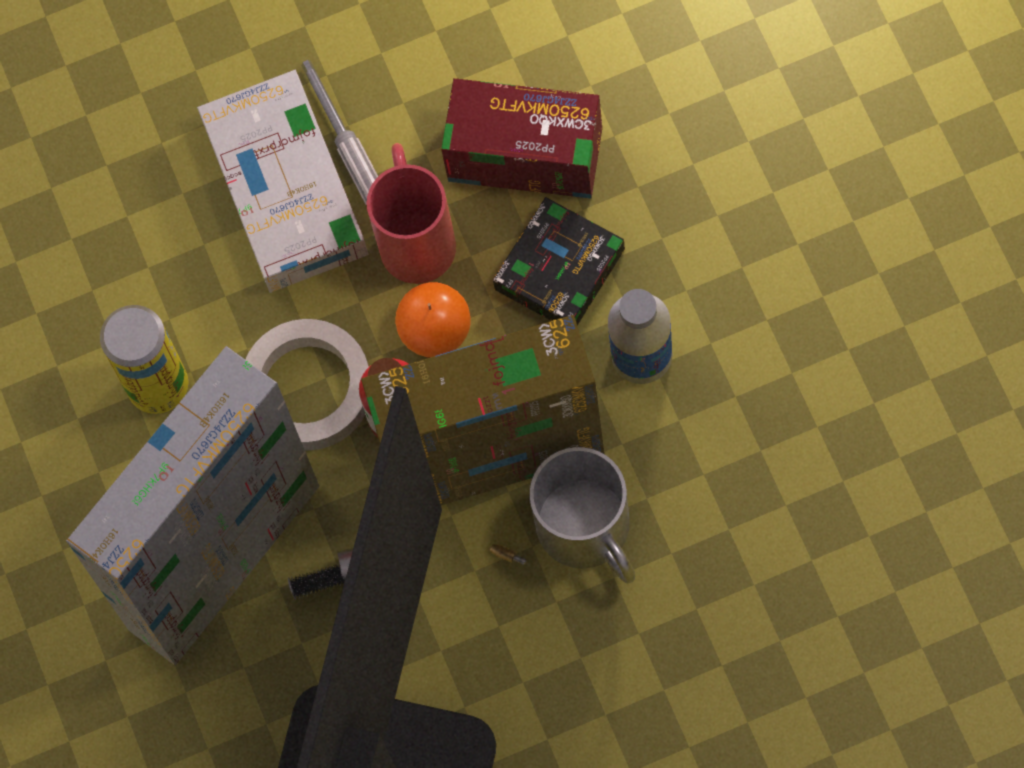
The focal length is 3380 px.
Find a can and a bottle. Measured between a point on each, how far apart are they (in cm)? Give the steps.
Can: at (144, 359), depth: about 272.8 cm
Bottle: at (640, 337), depth: about 274.3 cm
Gap across the image: about 40.2 cm
Depth gap = 274.3 - 272.8 = 1.5 cm
Total distance = sqrt(gap across the image^2 + depth gap^2) = sqrt(40.2^2 + 1.5^2) = 40.2 cm
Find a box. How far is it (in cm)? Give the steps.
Location: (522, 138)
Edges: (445, 129), (599, 147)
Span in pixels = sqrt((599 - 445)^2 + (147 - 129)^2) = 155 px
Real span: about 13.1 cm
Distance = focal length * real span / span in pixels = 3380 * 13.1 / 155 = 285.7 cm
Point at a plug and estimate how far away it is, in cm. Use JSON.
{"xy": [507, 554], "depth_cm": 278.5}
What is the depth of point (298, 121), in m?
2.89
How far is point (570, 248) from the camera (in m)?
2.85
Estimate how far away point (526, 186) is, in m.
2.88
